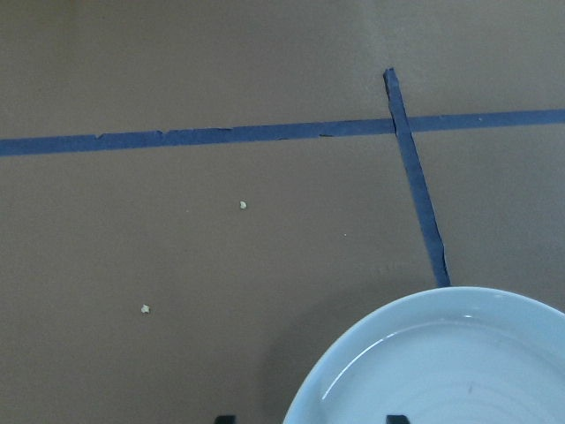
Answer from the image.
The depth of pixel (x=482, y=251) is 23 centimetres.
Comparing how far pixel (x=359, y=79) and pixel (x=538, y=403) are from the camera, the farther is pixel (x=359, y=79).
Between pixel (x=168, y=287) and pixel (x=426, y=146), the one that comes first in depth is pixel (x=168, y=287).
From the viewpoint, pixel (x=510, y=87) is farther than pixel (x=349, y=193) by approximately 4 centimetres.
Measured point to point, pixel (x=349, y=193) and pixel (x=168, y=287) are 11 centimetres apart.
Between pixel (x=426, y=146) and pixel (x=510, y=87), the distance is 8 centimetres.
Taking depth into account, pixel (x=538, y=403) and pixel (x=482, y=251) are 8 centimetres apart.
